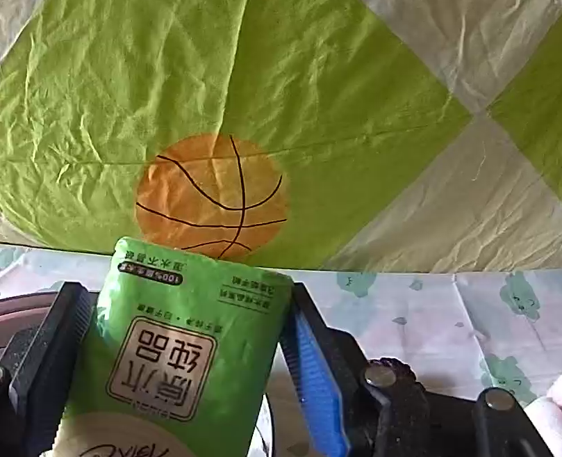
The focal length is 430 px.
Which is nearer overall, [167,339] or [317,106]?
[167,339]

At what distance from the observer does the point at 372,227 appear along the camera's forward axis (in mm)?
420

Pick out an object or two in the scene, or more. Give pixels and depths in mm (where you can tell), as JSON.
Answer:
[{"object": "green tissue pack", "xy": [184, 369], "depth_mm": 96}, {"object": "white roll", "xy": [556, 438]}]

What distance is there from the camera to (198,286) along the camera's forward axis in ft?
0.34

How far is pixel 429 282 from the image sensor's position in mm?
416

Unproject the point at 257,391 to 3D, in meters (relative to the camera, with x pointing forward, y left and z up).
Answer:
(0.098, 0.004, -0.039)

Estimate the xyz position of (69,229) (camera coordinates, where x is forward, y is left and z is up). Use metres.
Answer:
(0.420, 0.226, -0.004)

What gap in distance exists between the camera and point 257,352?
101 mm

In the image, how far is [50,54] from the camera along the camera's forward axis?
12.71 inches

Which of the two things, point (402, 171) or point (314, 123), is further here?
point (402, 171)

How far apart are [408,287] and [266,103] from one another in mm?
225

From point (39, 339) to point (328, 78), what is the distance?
30.2 centimetres

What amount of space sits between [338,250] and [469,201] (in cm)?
14.4

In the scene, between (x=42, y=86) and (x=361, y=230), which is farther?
(x=361, y=230)

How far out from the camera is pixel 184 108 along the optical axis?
34.5 cm

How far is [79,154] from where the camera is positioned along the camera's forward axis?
370mm

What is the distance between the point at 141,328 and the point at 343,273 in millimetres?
348

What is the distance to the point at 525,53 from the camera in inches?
12.37
